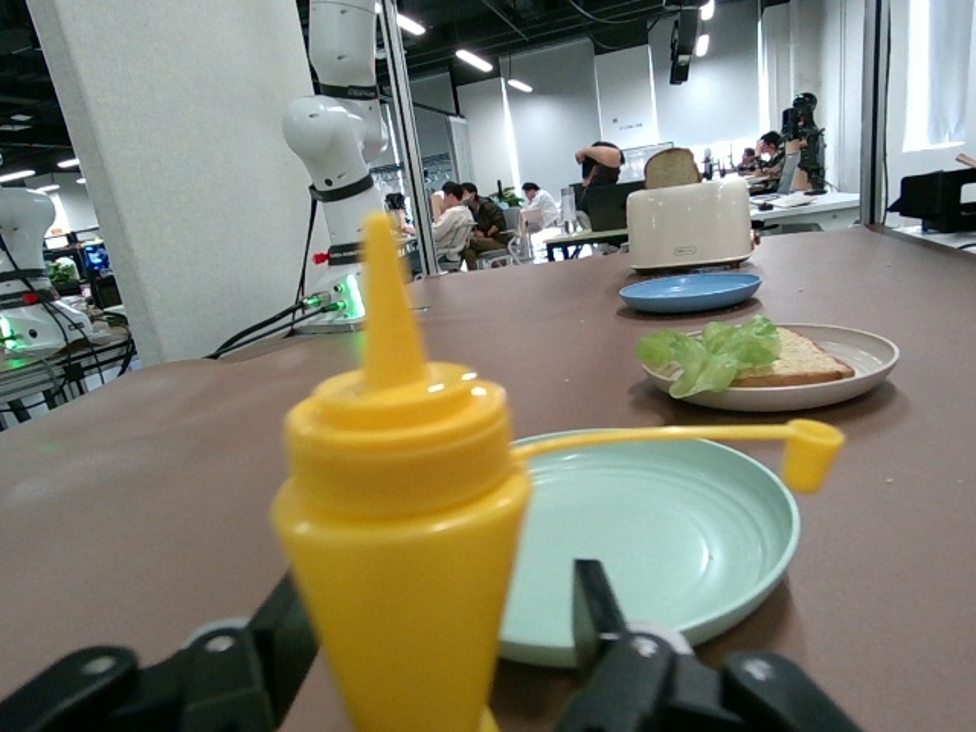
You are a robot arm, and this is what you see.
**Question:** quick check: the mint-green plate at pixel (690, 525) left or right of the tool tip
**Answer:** Right

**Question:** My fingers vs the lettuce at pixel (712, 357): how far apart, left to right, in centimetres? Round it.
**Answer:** Right: 19 centimetres

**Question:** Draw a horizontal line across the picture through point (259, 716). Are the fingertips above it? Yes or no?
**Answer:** Yes

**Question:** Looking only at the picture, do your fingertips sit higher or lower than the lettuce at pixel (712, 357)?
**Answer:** Lower

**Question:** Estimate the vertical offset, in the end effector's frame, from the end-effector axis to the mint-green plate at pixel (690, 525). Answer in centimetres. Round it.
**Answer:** Down: 4 centimetres

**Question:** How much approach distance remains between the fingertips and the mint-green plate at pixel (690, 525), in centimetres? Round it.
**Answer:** 14 centimetres

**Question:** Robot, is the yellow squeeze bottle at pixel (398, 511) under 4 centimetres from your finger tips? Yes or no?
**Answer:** No

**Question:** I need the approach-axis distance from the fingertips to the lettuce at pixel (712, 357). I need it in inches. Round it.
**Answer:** 12 inches

